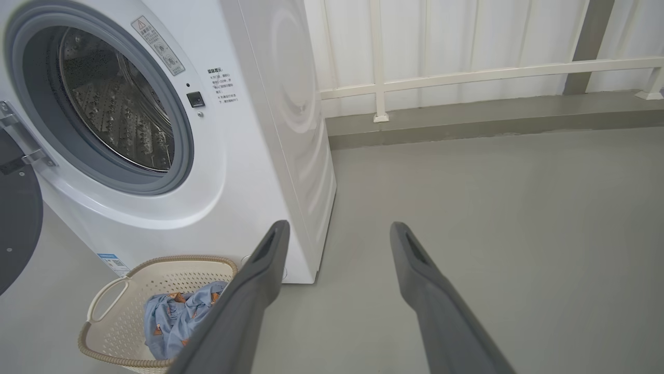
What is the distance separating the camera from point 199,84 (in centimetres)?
36.4

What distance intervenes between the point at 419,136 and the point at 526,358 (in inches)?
33.87

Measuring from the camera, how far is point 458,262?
592 mm

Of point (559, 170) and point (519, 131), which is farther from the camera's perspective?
point (519, 131)

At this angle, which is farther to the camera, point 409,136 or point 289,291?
point 409,136

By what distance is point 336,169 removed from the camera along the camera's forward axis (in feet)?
3.41

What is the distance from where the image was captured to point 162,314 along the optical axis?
47.9 centimetres

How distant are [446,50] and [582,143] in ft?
2.00

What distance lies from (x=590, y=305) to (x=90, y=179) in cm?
101.1

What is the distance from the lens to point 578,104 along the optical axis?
1.01 meters

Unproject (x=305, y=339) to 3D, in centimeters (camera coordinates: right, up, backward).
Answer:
(-5.3, -29.8, -51.0)

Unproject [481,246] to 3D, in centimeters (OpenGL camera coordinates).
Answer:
(36.0, -13.8, -61.8)

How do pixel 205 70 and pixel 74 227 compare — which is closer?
pixel 205 70

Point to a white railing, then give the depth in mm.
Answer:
[466, 77], 1057 mm

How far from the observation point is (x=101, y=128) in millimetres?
543

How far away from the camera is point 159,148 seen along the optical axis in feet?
1.89

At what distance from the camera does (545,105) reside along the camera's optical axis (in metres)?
1.05

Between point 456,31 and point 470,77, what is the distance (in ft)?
0.62
